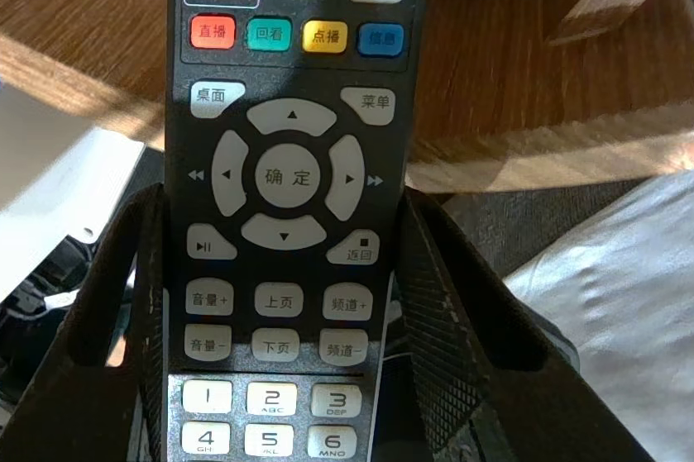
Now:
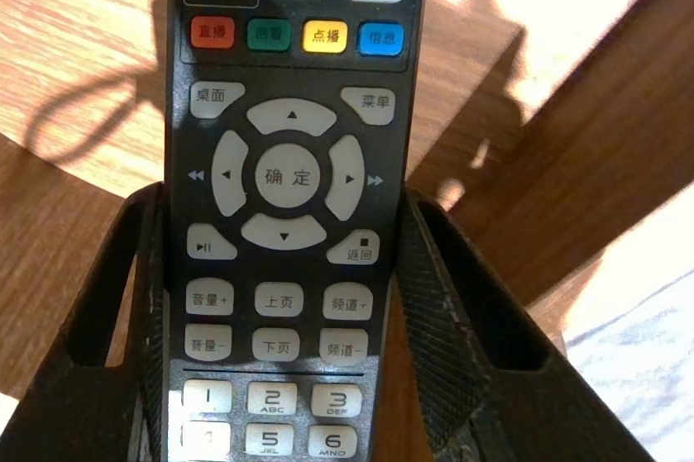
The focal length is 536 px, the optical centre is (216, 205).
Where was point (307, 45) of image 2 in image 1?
moved
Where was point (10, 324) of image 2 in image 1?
[74, 17]
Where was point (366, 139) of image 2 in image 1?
moved
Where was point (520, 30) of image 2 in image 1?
out of view
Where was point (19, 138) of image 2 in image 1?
out of view
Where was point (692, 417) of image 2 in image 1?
out of view
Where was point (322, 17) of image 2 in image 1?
moved
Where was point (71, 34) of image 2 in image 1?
out of view
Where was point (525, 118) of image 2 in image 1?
out of view
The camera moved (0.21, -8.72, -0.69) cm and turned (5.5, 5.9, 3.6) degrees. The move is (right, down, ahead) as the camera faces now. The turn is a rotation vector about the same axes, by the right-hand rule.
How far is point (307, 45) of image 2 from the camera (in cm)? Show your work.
Same point in image 1: it moved, so can't triangulate
Depth ≈ 9.7 cm
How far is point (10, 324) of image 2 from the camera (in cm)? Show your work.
Same point in image 1: (74, 17)
Lens distortion: small
With the camera's turn undone = (74, 17) rotated by (-5.5, -5.9, -3.6) degrees = (8, 79)
Disparity in y = 79 - 324 = -245 px
Pixels from centre = 79 - 205 = -126 px
Depth = (focal length * move down - pixels from centre * move ahead) / disparity = (536 * (-8.72) - (-126) * (-0.69)) / (-245) = (-4673.92 - 86.94) / (-245) = -4760.86 / (-245) = 19.4 cm
